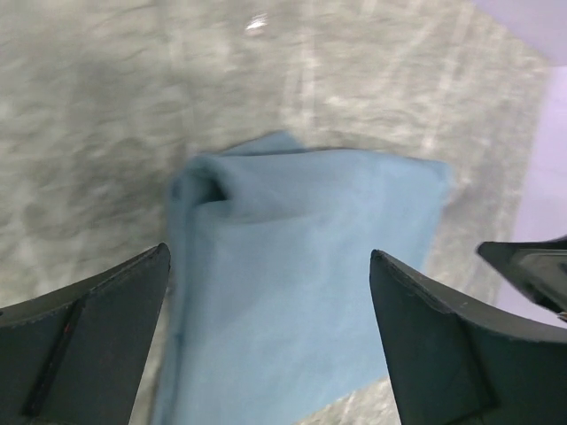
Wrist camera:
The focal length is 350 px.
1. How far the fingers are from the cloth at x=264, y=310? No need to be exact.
10 centimetres.
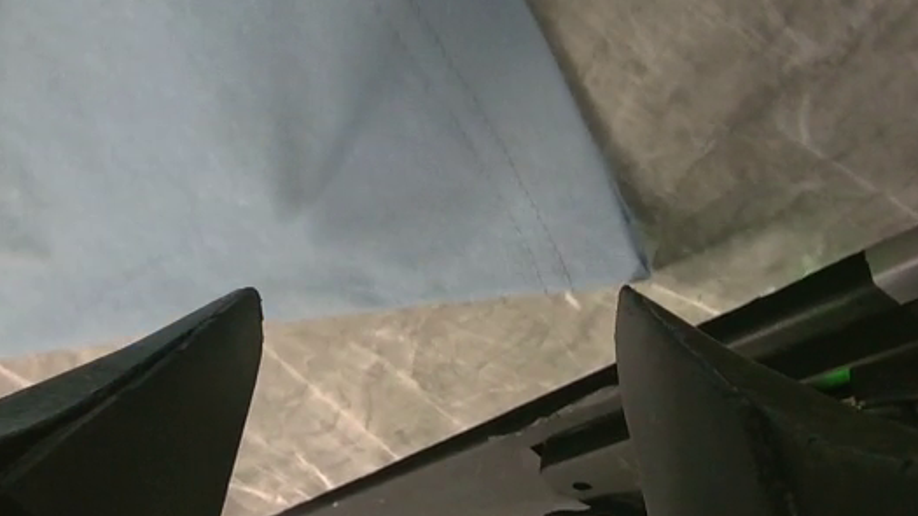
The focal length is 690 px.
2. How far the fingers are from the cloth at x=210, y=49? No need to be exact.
7 centimetres.
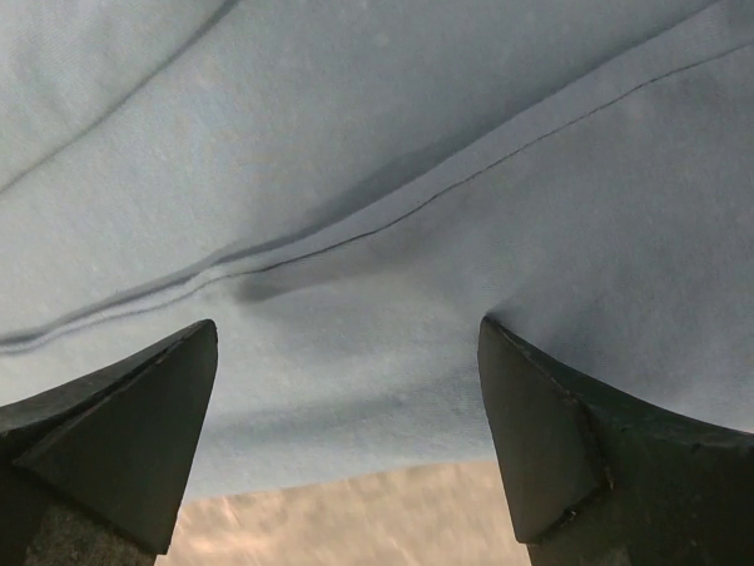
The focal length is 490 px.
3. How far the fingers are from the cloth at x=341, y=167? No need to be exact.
5 centimetres.
